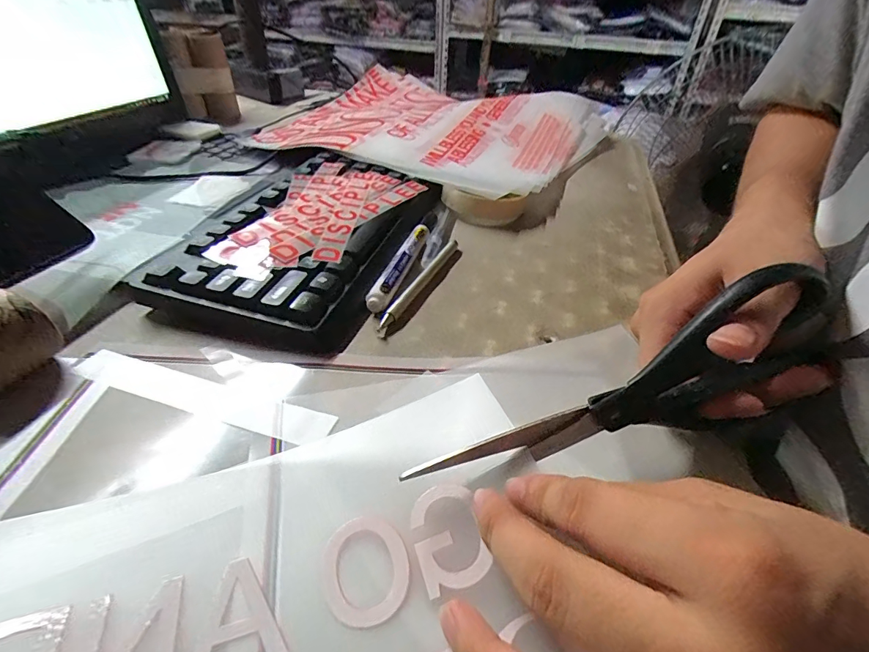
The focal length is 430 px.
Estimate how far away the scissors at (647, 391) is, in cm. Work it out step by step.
Opposite edges: (407, 479), (783, 263)
Real span parallel to the image plane ≈ 18.5 cm
Apparent span = √((783 − 407)² + (479 − 263)²) = 434 px
Distance = focal length × real span ÷ apparent span = 430 × 18.5 ÷ 434 = 18.3 cm
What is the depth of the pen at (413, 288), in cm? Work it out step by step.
Opposite edges: (458, 247), (377, 334)
Real span parallel to the image plane ≈ 8.9 cm
Apparent span = √((458 − 377)² + (334 − 247)²) = 119 px
Distance = focal length × real span ÷ apparent span = 430 × 8.9 ÷ 119 = 32.2 cm
